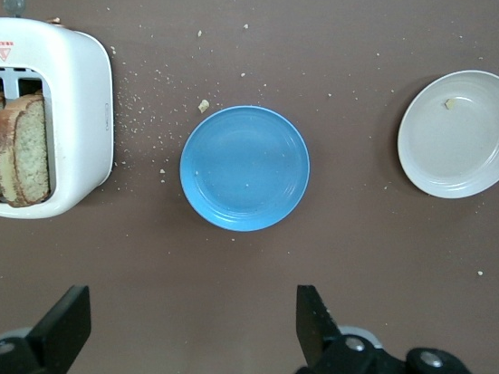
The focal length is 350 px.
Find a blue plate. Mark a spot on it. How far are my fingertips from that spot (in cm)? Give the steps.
Where the fingertips would meet: at (194, 293), depth ~ 16.4 cm
Blue plate: at (244, 166), depth ~ 55.5 cm
Ahead = object depth - fingertip depth = 55.5 - 16.4 = 39.1 cm
Right of the fingertips ~ 5.5 cm
Down from the fingertips ~ -5.3 cm
Straight-line distance = sqrt(ahead**2 + right**2 + down**2) = sqrt(39.1**2 + 5.5**2 + (-5.3)**2) = 39.8 cm
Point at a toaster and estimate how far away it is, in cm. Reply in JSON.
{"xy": [17, 57], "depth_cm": 36.1}
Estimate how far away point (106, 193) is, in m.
0.566
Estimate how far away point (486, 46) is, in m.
0.525
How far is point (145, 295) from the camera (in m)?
0.609
